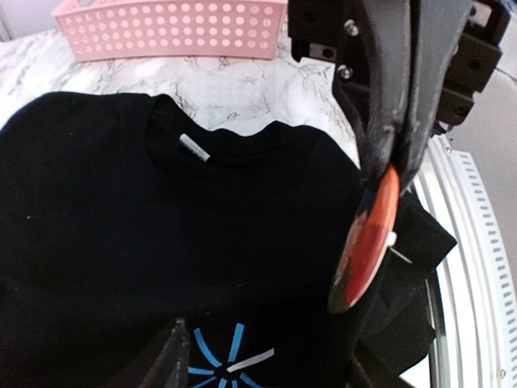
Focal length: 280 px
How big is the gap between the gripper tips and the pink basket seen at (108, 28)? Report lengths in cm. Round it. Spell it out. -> Thirty-four centimetres
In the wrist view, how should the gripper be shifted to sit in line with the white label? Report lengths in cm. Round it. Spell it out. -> Left: six centimetres, up: three centimetres
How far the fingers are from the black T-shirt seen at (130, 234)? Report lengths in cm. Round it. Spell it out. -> Fourteen centimetres
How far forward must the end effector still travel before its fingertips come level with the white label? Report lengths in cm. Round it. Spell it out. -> Sixteen centimetres
